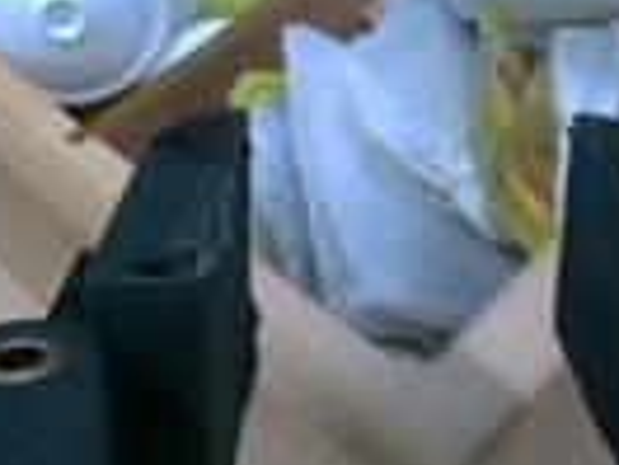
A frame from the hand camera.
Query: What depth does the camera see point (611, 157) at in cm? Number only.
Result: 9.0
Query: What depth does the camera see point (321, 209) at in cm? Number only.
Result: 14.3
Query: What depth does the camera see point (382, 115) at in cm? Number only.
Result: 14.7
